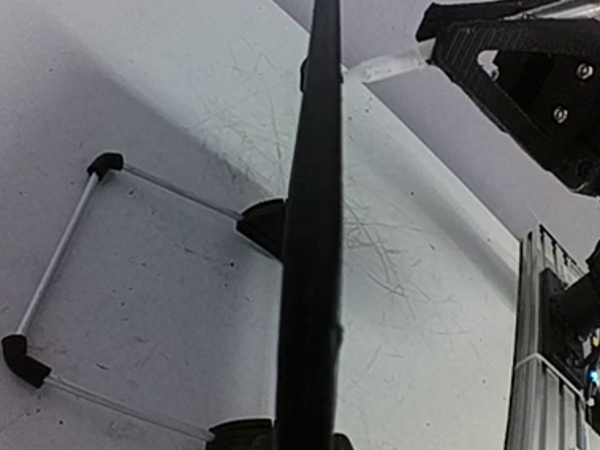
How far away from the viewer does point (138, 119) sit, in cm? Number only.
37

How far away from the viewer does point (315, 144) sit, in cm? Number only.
8

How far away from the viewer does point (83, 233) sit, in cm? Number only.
28

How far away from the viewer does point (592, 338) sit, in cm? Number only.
57

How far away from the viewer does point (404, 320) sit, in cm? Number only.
43

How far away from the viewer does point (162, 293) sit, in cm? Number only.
29

